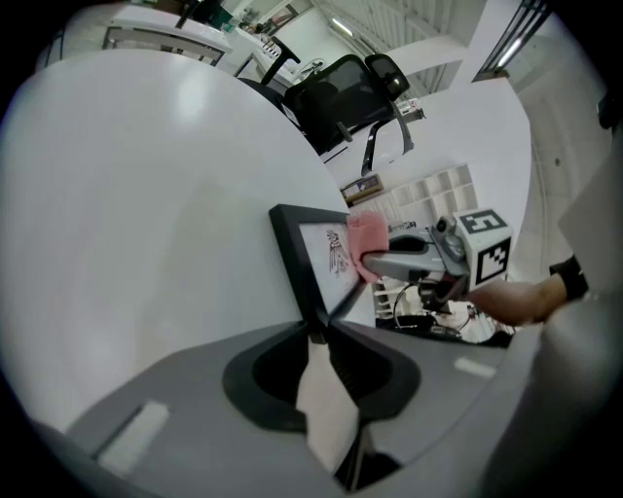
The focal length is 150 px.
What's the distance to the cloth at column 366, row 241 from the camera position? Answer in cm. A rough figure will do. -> 18 cm
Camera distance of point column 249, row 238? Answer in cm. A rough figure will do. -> 10 cm
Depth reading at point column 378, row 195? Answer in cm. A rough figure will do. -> 172 cm
